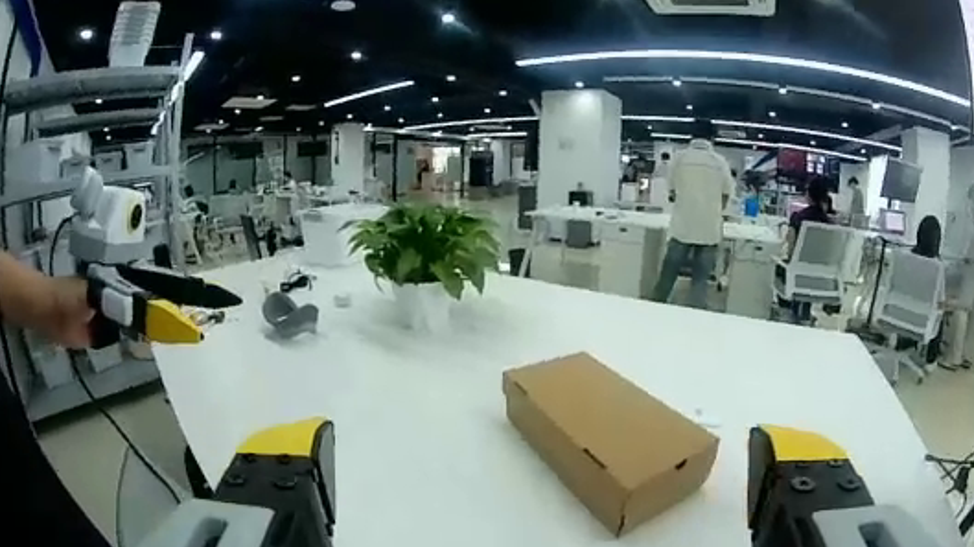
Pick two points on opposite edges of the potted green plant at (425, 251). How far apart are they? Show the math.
True size ≈ 25.7 cm
Edge pixels: (387, 281), (472, 216)
Size in pixels = √((472 - 387)² + (281 - 216)²) = 107 px
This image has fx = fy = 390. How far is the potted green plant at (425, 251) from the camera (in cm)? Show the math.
Distance = focal length · true size / size in pixels = 390 · 25.7 / 107 = 93.7 cm
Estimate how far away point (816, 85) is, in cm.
394.4
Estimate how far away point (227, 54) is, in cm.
302.5
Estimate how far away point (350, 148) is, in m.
5.873
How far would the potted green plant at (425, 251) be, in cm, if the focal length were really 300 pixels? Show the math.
Distance = focal length · true size / size in pixels = 300 · 25.7 / 107 = 72.1 cm
